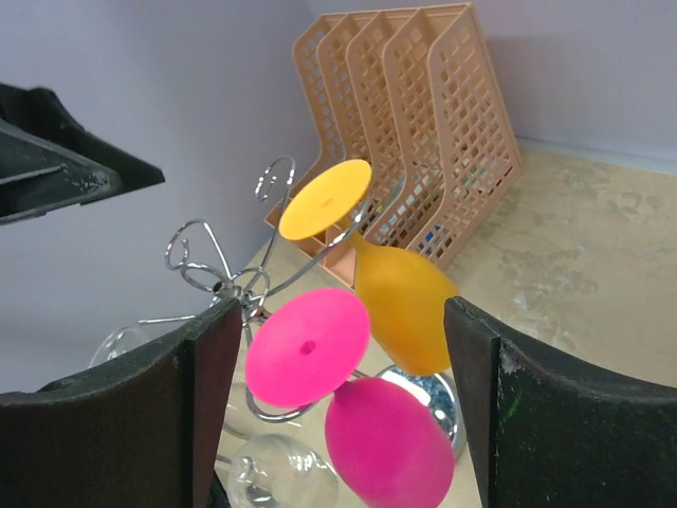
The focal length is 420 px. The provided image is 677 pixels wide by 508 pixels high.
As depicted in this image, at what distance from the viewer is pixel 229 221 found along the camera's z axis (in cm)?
87.2

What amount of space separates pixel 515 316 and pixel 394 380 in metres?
0.176

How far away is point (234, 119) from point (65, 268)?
40.9cm

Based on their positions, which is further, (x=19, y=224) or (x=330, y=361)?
(x=19, y=224)

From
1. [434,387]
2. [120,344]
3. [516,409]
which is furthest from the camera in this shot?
[434,387]

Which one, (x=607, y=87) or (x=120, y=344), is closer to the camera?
(x=120, y=344)

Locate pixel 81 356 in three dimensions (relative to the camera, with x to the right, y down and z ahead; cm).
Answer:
(-51.1, 18.7, 79.6)

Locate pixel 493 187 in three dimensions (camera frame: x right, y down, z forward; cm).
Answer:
(22.2, -10.8, 62.3)

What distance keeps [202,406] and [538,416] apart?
81 mm

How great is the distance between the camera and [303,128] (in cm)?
89.5

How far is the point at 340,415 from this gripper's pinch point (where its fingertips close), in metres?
0.141

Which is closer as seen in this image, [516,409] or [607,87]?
[516,409]

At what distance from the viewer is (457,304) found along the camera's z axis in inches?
5.34

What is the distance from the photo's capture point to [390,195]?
28.13 inches

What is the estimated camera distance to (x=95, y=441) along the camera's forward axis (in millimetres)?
63

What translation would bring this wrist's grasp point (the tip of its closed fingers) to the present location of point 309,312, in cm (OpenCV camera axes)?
(-2.0, 1.5, 9.3)

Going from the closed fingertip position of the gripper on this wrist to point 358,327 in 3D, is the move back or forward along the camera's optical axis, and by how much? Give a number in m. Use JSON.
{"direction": "forward", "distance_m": 0.068}

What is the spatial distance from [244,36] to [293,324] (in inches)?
27.73

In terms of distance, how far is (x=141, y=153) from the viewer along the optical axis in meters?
0.732

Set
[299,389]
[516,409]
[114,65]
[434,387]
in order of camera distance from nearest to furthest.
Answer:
[516,409] < [299,389] < [434,387] < [114,65]

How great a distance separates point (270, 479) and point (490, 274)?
39.8cm

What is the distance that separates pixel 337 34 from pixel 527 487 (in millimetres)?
687

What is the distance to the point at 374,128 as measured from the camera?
2.153 ft

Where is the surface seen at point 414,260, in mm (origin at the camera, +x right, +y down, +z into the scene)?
(52, 1, 317)

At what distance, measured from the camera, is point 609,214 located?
1.755 feet

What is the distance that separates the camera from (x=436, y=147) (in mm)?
633

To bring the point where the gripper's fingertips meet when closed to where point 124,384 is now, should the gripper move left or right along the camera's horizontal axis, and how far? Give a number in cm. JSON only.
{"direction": "left", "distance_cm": 3.8}
